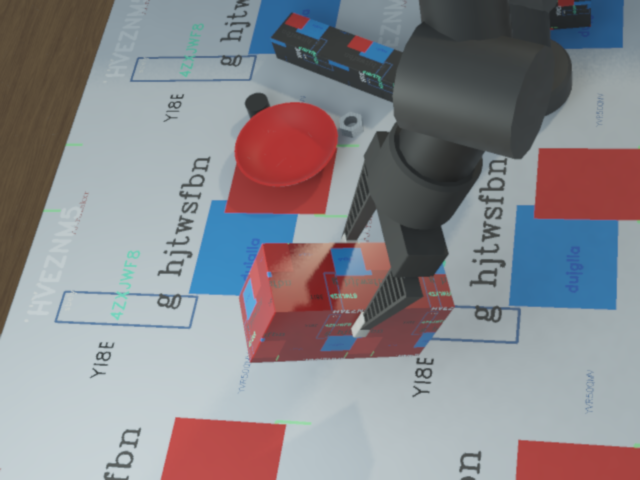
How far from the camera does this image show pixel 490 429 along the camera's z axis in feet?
3.63

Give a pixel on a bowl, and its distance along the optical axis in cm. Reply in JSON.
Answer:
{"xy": [286, 144], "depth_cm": 134.6}

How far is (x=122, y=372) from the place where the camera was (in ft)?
4.01

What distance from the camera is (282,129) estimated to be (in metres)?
1.36

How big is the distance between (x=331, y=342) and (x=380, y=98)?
16.67 inches

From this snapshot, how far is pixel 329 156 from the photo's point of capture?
4.257ft

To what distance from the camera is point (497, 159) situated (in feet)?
4.20

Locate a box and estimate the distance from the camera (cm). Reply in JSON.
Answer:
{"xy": [337, 55], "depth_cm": 136.0}

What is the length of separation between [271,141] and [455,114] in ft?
1.97

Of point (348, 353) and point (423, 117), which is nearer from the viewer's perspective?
point (423, 117)

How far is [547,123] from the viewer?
1293mm

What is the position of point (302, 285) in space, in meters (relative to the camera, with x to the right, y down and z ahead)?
(-0.015, 0.039, 0.985)

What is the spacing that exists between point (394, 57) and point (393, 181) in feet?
1.70

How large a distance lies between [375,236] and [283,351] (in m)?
0.27

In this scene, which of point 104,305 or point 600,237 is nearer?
point 600,237

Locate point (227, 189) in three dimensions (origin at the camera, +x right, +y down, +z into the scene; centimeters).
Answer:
(-10.7, -5.8, 133.2)

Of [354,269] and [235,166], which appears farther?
[235,166]

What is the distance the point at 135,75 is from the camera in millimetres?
1462

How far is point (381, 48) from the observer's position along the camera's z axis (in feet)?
4.44
